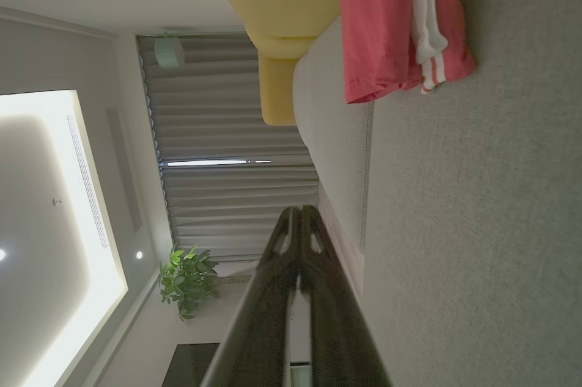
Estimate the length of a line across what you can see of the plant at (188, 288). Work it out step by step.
Actual span ≈ 72.4 cm
Endpoints: (186, 254), (191, 318)
Apparent span = √((191 - 186)² + (318 - 254)²) = 64 px
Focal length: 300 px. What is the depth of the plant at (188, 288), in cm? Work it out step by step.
Depth = focal length · actual span / apparent span = 300 · 72.4 / 64 = 339.4 cm
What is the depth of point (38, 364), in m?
2.37
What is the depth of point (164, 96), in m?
3.52
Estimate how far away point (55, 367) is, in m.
2.40
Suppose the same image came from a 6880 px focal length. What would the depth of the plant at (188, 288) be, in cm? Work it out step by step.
Depth = focal length · actual span / apparent span = 6880 · 72.4 / 64 = 7783.0 cm
